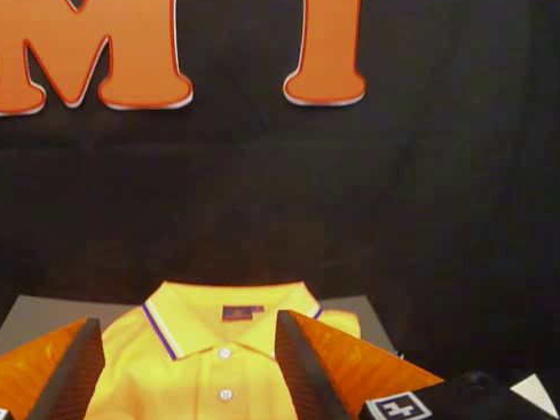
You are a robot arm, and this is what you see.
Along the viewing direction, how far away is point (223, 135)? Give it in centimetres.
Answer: 61.0 centimeters
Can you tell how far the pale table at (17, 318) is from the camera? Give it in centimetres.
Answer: 30.4 centimeters
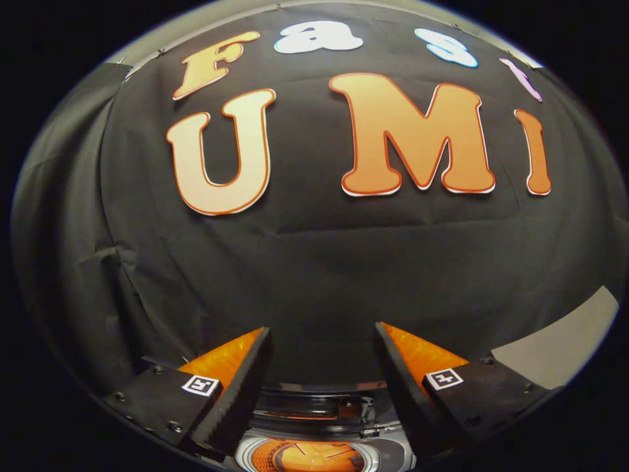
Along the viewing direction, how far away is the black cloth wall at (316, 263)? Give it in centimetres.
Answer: 49.1 centimeters
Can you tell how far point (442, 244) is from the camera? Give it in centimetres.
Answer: 42.8 centimeters
